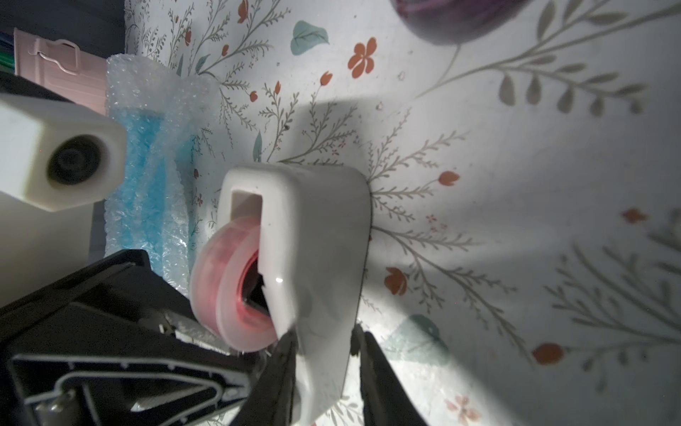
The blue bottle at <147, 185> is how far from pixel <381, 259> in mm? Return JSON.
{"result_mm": 208}

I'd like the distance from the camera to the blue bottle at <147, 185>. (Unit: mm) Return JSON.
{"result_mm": 206}

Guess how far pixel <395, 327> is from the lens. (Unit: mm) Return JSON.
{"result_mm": 109}

